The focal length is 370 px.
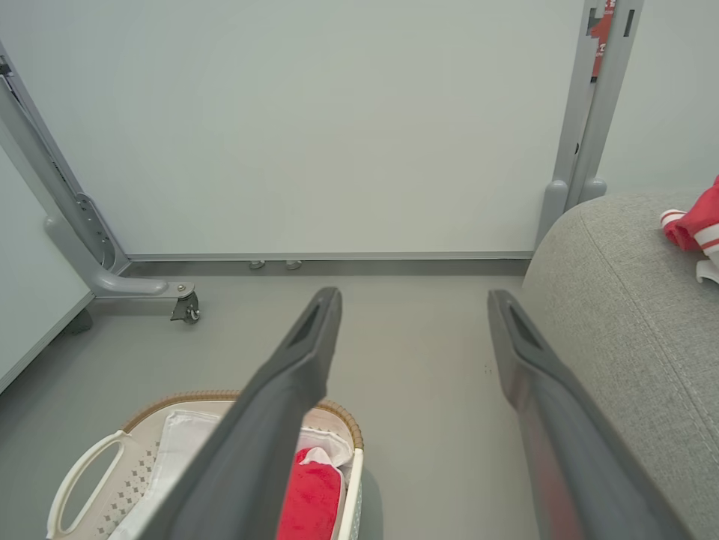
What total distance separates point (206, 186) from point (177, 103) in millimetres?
158

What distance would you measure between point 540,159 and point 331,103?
0.377 m

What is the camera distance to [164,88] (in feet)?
2.159

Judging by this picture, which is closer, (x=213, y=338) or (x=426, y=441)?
(x=426, y=441)

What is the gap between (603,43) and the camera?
19.97 inches

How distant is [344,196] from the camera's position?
72.9 centimetres

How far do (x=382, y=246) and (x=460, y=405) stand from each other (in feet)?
1.179

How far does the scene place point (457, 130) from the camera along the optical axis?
0.617m

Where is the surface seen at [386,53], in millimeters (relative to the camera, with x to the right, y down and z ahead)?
(41, -337, 566)

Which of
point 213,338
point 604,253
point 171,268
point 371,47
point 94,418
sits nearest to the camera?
point 604,253

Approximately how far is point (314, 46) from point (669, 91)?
56.9 centimetres

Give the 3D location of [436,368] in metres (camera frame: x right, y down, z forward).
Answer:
(0.135, 0.173, 0.635)

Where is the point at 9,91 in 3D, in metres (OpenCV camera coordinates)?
(-0.624, -0.319, 0.686)

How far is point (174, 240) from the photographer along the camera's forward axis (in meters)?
0.866

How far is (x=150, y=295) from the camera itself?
2.600 ft

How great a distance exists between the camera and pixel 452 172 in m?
0.663

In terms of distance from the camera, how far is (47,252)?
71.7 centimetres

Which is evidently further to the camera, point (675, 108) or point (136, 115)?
point (136, 115)

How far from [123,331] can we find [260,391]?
89.7cm

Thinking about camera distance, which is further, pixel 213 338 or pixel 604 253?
pixel 213 338

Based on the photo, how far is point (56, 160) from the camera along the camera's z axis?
77.2 cm

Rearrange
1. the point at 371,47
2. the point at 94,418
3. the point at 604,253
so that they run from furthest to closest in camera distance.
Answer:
the point at 94,418 > the point at 371,47 > the point at 604,253

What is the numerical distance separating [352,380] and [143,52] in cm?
64.6
